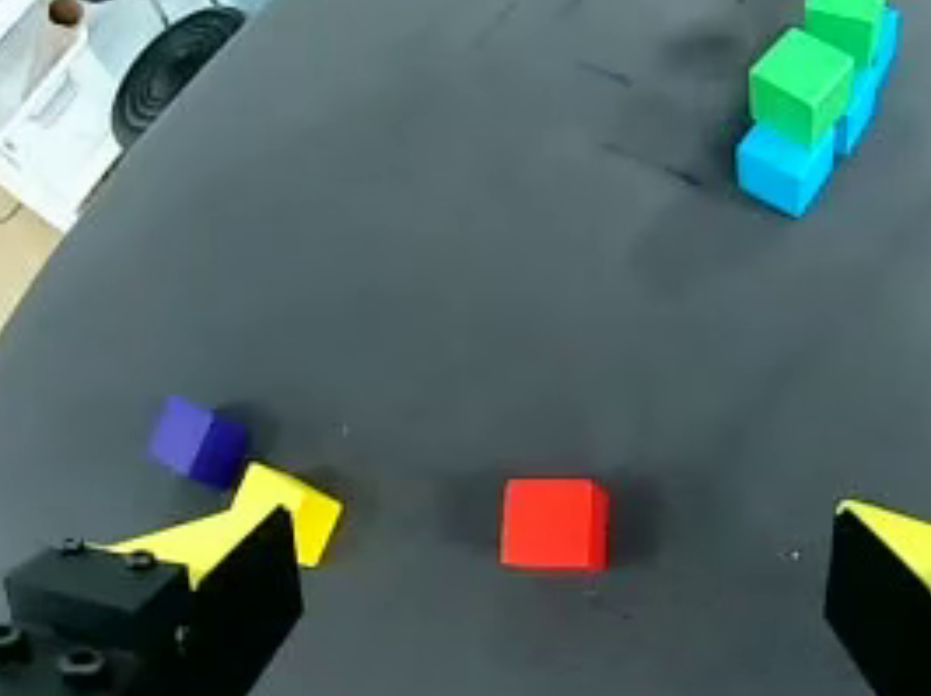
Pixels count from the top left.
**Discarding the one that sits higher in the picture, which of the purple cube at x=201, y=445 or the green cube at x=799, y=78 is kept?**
the purple cube

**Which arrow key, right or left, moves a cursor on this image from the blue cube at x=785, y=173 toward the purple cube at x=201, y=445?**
left

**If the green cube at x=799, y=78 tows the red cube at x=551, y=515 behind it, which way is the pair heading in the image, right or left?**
right

